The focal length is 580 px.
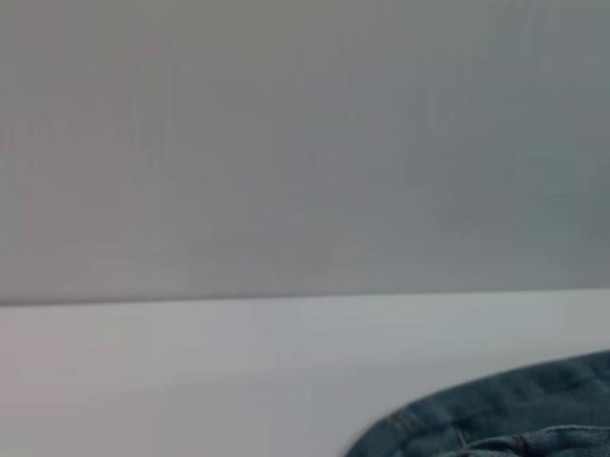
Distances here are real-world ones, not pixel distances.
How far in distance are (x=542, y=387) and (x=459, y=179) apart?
14.7 centimetres

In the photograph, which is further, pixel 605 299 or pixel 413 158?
pixel 605 299

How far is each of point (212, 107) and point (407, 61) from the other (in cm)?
11.3

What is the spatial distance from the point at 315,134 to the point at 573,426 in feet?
0.787

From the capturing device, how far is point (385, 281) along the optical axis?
43.5cm

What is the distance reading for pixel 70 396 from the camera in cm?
35.5

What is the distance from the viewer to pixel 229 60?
0.314 metres

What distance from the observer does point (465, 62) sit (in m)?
0.334

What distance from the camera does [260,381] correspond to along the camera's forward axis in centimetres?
37.3

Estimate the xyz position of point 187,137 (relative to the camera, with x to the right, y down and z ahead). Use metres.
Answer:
(-0.065, -0.055, 0.341)

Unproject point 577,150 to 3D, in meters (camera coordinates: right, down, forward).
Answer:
(0.182, -0.052, 0.383)

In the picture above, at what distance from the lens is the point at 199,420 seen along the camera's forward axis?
0.348 meters

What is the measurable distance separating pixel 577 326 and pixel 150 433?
0.311 meters

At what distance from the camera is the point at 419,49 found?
32.5cm

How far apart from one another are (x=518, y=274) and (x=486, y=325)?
0.051 m

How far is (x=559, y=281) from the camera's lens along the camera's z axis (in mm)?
458

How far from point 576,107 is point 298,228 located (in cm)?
19.0

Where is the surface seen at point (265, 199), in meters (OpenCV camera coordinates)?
(-0.022, -0.021, 0.376)

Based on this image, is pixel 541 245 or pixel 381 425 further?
pixel 541 245

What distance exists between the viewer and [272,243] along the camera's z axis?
0.400 m
